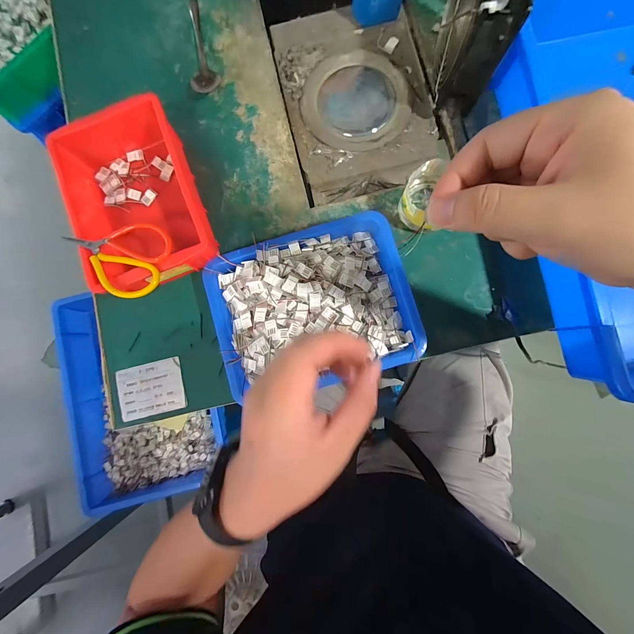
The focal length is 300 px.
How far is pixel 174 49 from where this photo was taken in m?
0.385

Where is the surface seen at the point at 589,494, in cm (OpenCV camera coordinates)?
(60.1, 39.2, 65.2)

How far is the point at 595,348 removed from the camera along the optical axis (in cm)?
26.8

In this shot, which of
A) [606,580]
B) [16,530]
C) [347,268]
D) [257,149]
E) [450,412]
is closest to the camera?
[347,268]

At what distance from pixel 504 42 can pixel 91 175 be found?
0.464 metres

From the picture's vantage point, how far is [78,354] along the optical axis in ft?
1.901

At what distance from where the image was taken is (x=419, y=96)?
1.225 feet

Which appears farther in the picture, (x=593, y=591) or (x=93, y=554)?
(x=93, y=554)

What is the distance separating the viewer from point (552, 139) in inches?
5.32

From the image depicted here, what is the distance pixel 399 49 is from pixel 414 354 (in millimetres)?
387

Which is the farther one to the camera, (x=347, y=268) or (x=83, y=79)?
(x=83, y=79)

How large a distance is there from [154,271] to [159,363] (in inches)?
4.43

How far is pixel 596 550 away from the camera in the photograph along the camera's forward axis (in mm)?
627

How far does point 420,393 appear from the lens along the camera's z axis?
0.560m

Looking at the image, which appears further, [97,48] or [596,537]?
[596,537]

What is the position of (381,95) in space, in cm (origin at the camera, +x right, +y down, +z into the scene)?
(8.2, -28.0, 37.5)

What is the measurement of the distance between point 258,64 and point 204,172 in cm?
15.9

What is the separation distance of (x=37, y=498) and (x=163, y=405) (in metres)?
1.045

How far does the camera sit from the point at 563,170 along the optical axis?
0.136m

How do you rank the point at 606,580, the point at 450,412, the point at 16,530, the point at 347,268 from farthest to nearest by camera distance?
the point at 16,530 → the point at 606,580 → the point at 450,412 → the point at 347,268

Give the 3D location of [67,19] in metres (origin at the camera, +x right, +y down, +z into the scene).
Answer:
(-0.329, -0.393, 0.391)

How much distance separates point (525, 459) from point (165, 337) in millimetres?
902

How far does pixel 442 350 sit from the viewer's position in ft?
1.135
